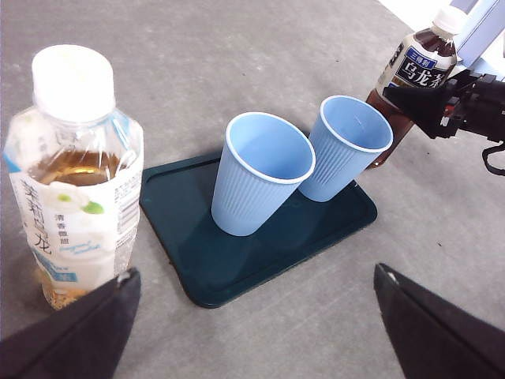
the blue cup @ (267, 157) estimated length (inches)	4.6
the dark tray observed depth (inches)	13.7
